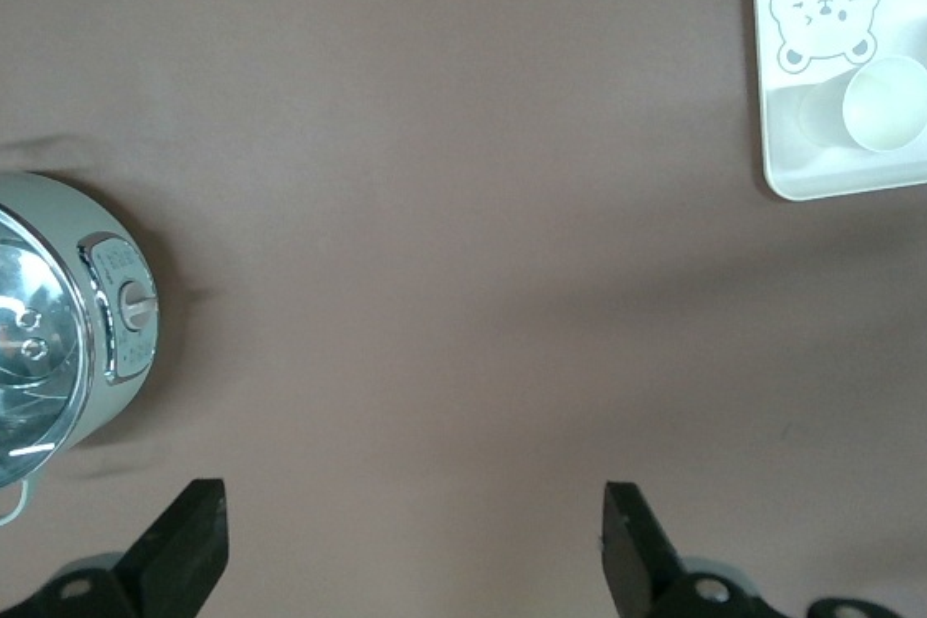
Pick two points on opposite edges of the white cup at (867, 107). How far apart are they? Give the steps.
Real size ≈ 7.1 cm
Endpoints: (852, 71), (886, 150)
Size in the image = sqrt((886 - 852)^2 + (150 - 71)^2) = 86 px
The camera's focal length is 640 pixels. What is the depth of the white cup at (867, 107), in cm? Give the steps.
Distance = focal length * real size / size in the image = 640 * 7.1 / 86 = 52.8 cm
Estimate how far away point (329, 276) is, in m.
0.605
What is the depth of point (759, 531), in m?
0.662
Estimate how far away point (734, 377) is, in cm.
63.5
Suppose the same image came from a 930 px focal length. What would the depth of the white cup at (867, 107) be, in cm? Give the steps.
Distance = focal length * real size / size in the image = 930 * 7.1 / 86 = 76.8 cm
